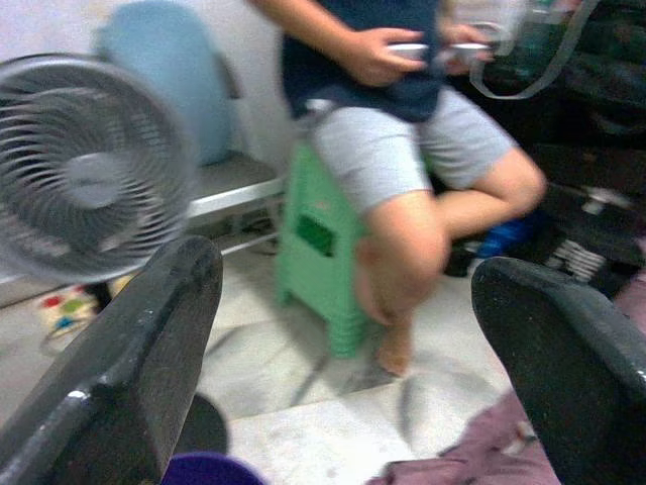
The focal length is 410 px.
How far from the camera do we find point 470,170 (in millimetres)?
943

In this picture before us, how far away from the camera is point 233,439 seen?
941 millimetres

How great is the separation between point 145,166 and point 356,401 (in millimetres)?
783

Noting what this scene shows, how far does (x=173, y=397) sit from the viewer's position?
7.2 centimetres

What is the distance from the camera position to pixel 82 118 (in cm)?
48.1

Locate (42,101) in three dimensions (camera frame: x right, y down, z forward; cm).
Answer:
(-31.3, -15.7, 45.0)

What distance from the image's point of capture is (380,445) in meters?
0.954

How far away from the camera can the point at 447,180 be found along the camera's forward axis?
97.9 cm

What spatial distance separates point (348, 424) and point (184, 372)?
1006mm

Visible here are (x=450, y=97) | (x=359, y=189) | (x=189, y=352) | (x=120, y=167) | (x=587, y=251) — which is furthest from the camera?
(x=587, y=251)

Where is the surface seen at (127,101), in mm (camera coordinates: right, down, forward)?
(-249, -178, 511)

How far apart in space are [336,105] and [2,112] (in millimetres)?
543

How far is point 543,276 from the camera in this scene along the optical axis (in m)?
0.081

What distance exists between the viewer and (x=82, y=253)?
20.60 inches

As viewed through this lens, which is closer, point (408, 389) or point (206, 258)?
point (206, 258)

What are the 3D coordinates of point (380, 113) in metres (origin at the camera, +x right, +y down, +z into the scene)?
(0.104, -0.252, 0.795)

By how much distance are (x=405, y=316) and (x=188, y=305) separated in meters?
0.968

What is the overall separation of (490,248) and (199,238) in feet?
4.777

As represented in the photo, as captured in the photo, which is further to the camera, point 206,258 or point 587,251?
point 587,251

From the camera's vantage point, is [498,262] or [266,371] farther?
[266,371]

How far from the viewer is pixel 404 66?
29.25 inches

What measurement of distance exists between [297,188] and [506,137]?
526 mm

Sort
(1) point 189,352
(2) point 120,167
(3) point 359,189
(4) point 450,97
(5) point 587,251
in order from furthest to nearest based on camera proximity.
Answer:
1. (5) point 587,251
2. (4) point 450,97
3. (3) point 359,189
4. (2) point 120,167
5. (1) point 189,352
